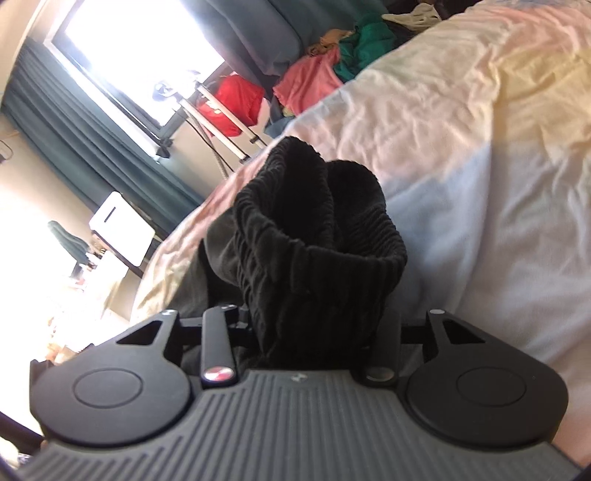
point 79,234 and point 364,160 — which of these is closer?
point 364,160

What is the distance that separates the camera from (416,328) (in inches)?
3.39

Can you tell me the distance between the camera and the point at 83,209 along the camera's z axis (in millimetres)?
1681

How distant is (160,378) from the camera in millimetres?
51

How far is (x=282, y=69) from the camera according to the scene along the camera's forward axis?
131.2 centimetres

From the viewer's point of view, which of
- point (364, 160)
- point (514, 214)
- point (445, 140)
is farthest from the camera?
point (364, 160)

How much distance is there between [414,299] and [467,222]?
0.079 meters

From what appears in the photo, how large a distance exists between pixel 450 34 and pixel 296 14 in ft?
3.743

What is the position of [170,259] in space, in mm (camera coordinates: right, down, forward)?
(-311, 69, 601)

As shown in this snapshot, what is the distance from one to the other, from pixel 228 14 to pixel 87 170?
4.831ft

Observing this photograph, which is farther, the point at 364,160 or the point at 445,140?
the point at 364,160

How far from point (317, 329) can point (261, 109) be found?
57.86 inches

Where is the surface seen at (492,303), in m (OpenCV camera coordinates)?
(0.134, 0.051, 0.156)

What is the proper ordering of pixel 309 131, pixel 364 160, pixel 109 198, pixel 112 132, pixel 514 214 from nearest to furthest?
pixel 514 214 → pixel 364 160 → pixel 309 131 → pixel 109 198 → pixel 112 132

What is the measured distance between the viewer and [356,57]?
1.006 metres

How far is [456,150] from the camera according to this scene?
27.0 cm

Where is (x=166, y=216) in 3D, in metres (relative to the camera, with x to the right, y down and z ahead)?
(-0.955, -0.099, 1.793)

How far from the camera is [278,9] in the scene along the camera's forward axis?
1.161m

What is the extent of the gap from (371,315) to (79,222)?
90.20 inches

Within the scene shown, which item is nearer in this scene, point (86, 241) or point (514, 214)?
point (514, 214)

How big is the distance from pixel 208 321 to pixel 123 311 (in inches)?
65.25

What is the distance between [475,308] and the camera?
6.44 inches

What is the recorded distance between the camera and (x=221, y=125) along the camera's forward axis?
1.283 meters
